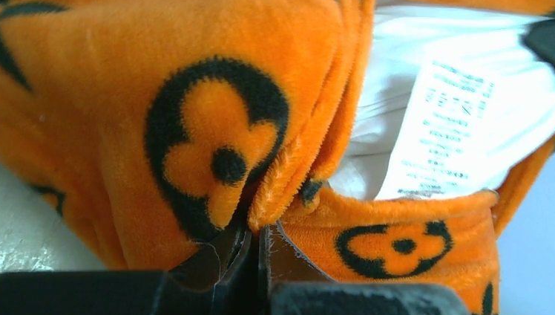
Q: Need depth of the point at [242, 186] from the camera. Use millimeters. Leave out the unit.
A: 106
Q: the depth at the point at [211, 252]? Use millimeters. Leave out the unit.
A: 90
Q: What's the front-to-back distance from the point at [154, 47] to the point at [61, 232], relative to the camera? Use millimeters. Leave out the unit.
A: 104
